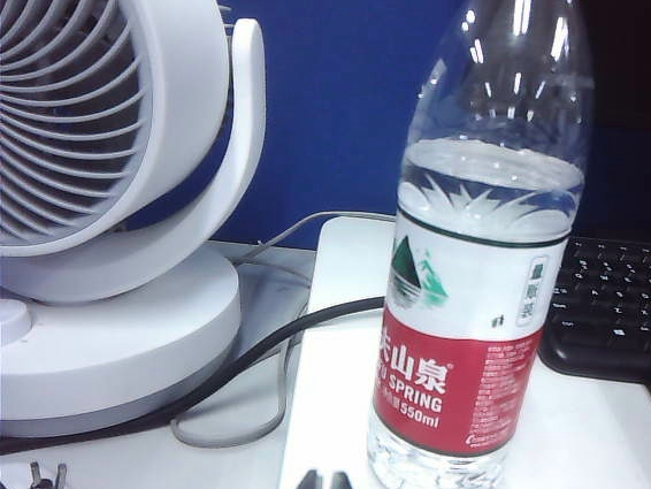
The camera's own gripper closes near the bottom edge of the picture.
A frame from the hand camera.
The fingertips would draw level with the white desk fan at <102, 196> after a forward move of 18 cm.
In the left-right direction, the white desk fan at <102, 196> is displaced from the claw by 13 cm to the left.
